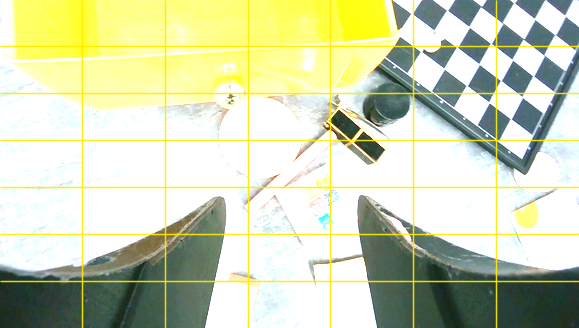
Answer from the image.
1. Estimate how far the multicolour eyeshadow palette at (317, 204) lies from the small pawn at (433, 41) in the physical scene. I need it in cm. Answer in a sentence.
That's roughly 23.9 centimetres.
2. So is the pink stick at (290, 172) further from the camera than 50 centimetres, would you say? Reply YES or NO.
NO
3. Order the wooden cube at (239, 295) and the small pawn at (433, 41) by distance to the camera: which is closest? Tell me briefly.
The wooden cube, by the look of it.
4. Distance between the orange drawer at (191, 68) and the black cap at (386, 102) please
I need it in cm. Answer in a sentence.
They're about 22.5 centimetres apart.
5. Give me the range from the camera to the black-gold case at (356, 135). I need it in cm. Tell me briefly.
33.0 centimetres or so.
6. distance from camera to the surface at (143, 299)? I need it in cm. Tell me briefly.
6.6 centimetres or so.
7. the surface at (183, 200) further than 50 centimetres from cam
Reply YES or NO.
NO
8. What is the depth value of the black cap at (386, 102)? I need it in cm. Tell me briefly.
Maybe 32.9 centimetres.
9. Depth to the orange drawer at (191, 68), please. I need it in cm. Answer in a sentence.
It's roughly 17.7 centimetres from the lens.
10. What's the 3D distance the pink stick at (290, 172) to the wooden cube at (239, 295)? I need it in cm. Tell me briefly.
Just about 13.4 centimetres.
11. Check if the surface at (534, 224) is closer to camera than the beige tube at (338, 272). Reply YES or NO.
NO
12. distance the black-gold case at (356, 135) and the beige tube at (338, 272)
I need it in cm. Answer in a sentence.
It comes to 15.1 centimetres.
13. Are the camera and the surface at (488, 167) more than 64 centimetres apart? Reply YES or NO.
NO
